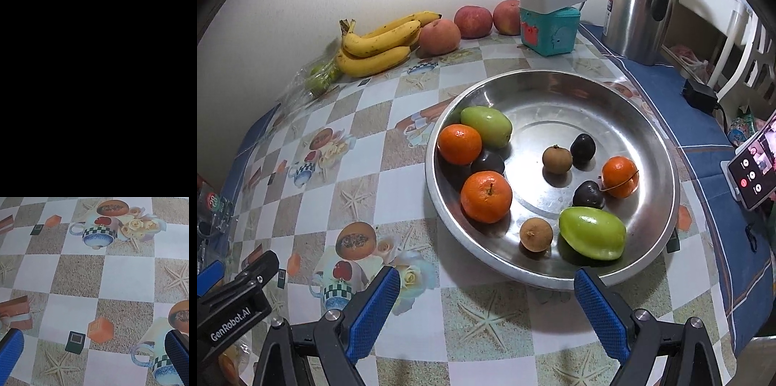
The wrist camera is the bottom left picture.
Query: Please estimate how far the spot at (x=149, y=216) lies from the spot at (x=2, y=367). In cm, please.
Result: Roughly 26.7 centimetres
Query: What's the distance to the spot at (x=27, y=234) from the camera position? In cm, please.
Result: Roughly 28.6 centimetres
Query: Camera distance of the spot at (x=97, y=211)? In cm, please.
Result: Roughly 27.1 centimetres
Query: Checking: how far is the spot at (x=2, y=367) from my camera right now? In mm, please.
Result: Roughly 78 millimetres
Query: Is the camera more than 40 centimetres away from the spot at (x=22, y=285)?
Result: No
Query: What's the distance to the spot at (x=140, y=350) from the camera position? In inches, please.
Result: Roughly 7.1 inches
